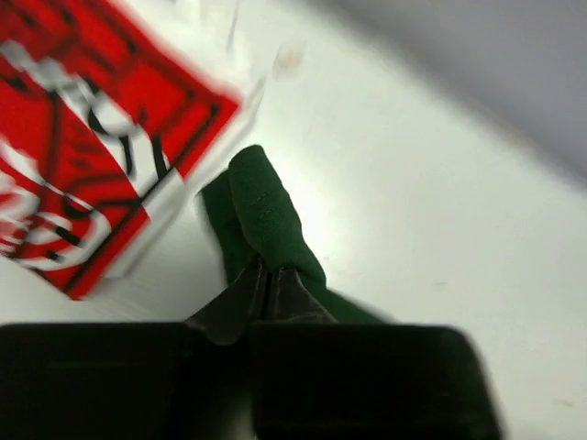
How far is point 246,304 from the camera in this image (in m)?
0.091

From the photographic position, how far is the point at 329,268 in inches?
13.22

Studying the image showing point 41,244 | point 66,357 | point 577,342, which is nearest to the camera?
point 66,357

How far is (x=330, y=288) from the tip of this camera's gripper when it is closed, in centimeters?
19.7

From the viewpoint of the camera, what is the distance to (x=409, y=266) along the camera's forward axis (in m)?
0.355

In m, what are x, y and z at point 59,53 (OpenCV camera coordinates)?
(-0.154, -0.115, 0.242)

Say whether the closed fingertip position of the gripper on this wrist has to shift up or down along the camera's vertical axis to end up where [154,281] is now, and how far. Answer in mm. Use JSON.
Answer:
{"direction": "down", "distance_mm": 32}

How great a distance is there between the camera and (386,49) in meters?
0.359

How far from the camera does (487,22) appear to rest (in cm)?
29.0

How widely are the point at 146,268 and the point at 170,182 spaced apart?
93 mm

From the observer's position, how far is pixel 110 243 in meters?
0.238

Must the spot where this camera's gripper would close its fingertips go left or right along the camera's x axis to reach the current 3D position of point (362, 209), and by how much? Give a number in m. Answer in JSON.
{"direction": "right", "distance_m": 0.078}

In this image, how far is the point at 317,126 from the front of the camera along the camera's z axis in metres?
0.338

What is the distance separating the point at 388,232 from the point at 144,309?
0.762ft

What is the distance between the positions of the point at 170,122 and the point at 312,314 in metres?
0.208

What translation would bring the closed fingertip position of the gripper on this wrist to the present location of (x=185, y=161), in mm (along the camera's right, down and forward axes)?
(-64, -59, 99)

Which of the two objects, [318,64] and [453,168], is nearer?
[318,64]

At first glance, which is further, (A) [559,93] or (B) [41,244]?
(A) [559,93]

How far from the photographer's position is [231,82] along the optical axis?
0.255 metres

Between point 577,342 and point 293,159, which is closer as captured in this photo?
point 293,159

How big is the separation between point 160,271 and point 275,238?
0.196 m

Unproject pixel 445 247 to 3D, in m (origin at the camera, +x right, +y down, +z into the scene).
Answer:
(0.161, 0.024, 0.365)

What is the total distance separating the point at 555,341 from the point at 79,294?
0.470 m

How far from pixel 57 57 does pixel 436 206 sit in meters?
0.344

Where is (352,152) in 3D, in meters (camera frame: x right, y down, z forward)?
(0.063, -0.068, 0.345)

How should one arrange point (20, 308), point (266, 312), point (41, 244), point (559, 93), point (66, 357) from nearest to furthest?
point (66, 357)
point (266, 312)
point (41, 244)
point (20, 308)
point (559, 93)

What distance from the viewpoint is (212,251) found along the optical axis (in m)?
0.312
